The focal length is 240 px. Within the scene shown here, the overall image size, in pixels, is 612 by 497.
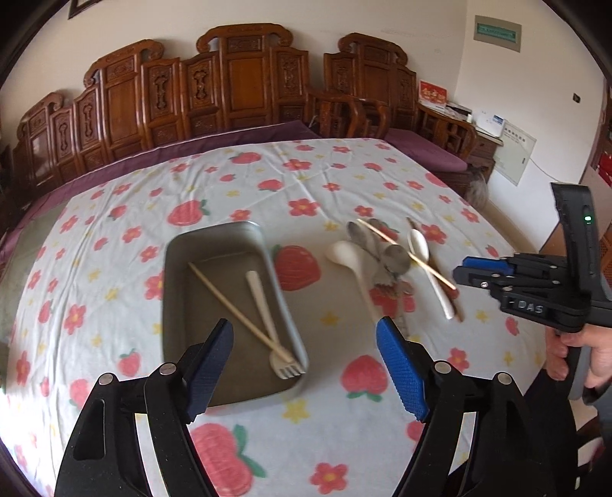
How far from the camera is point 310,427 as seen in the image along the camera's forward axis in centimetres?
17.9

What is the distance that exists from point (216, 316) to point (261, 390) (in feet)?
0.326

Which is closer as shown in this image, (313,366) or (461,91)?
(313,366)

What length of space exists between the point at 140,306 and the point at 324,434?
265mm

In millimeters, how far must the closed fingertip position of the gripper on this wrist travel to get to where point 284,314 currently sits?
120

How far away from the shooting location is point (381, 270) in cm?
31.4

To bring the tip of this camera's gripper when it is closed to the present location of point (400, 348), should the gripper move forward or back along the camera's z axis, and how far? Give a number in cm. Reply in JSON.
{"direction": "back", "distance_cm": 4.3}

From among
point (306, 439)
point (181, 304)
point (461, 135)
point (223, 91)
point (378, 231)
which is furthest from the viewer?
point (461, 135)

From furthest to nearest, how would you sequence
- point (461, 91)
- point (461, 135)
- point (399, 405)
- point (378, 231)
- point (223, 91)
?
1. point (461, 91)
2. point (461, 135)
3. point (223, 91)
4. point (378, 231)
5. point (399, 405)

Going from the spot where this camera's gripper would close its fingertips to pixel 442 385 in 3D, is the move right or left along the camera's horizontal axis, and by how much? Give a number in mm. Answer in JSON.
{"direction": "right", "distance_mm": 47}

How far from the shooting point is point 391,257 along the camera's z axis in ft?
1.071

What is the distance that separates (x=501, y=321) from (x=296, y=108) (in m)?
1.320

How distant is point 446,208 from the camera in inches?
17.86

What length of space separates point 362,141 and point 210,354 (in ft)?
2.576

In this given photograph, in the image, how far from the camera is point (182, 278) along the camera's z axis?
278 mm

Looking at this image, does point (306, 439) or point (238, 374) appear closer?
point (306, 439)

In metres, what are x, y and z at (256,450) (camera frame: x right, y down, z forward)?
(-0.045, 0.173, 0.159)

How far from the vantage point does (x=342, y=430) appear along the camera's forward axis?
0.581ft

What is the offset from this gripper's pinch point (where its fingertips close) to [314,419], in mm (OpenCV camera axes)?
(8, 115, 54)

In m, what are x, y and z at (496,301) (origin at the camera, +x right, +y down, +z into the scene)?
(0.309, 0.067, 0.284)

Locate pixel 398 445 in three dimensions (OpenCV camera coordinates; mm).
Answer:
(91, 180, 163)

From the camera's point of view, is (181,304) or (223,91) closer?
(181,304)

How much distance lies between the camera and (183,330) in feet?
0.764

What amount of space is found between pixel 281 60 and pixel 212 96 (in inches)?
16.61

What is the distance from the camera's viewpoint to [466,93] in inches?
48.57

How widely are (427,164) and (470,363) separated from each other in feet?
3.176

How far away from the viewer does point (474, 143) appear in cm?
94.1
